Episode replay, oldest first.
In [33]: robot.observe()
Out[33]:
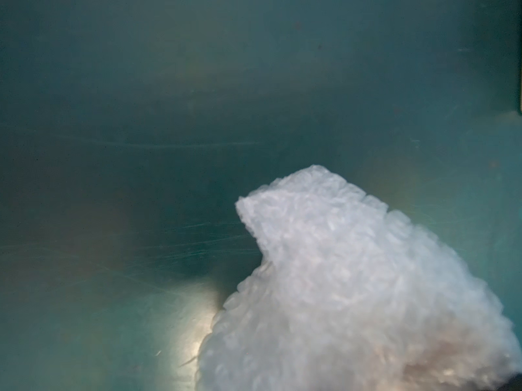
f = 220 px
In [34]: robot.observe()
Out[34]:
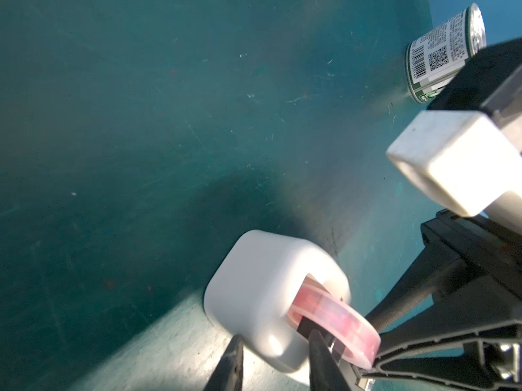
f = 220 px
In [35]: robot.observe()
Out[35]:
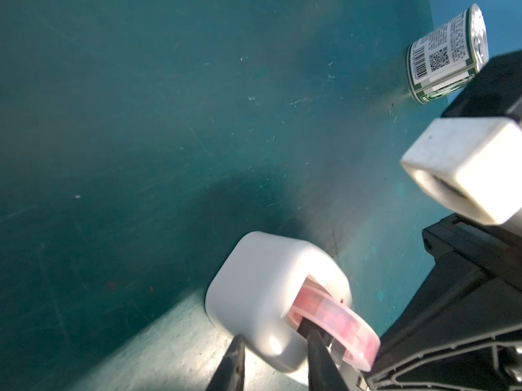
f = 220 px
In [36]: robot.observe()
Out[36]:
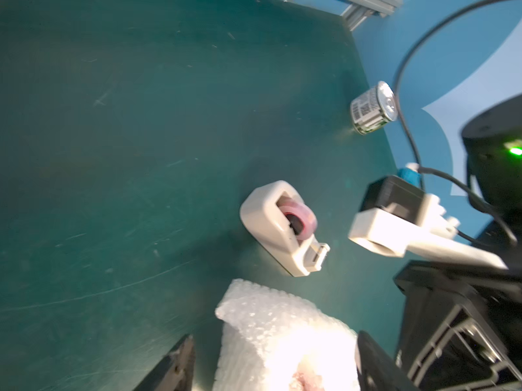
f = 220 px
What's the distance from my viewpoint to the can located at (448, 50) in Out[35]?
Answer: 22.0 cm.
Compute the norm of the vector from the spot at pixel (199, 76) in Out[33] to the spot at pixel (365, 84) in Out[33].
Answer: 9.5 cm.
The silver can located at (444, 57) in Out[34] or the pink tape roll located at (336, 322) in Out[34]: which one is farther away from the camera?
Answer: The silver can.
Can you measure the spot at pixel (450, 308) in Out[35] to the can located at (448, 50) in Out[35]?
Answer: 25.2 cm.
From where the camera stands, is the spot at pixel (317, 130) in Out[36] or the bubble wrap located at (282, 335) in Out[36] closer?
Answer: The bubble wrap located at (282, 335) in Out[36].
